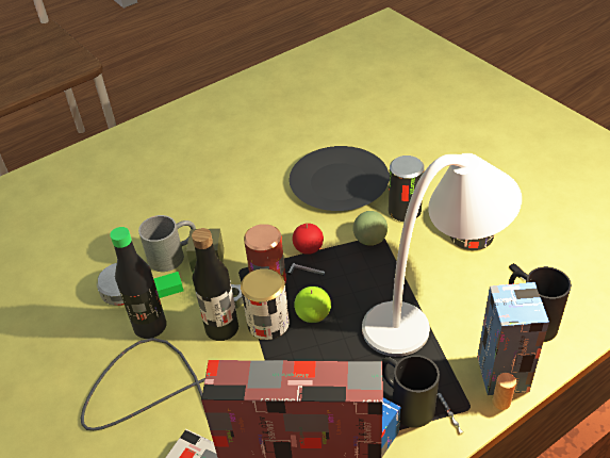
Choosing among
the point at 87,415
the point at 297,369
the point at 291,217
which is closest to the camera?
the point at 297,369

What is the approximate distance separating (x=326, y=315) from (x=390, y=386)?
0.180 metres

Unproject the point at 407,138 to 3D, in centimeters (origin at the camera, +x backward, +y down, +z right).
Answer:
(-168.9, -20.1, 22.8)

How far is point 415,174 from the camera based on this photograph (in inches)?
55.68

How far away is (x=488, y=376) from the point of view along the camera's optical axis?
1.182 metres

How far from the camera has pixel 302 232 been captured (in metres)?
1.415

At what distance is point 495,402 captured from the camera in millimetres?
1173

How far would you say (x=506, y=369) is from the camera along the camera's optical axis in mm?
1149

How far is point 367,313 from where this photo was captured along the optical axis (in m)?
1.313

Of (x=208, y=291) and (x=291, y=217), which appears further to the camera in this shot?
(x=291, y=217)

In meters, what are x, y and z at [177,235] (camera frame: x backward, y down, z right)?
(-1.412, 0.013, -0.240)

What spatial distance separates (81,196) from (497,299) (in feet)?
3.053

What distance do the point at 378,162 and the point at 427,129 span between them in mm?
175

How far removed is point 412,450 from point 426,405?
75mm

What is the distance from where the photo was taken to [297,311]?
1.303 meters

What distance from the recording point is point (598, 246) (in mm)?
1418
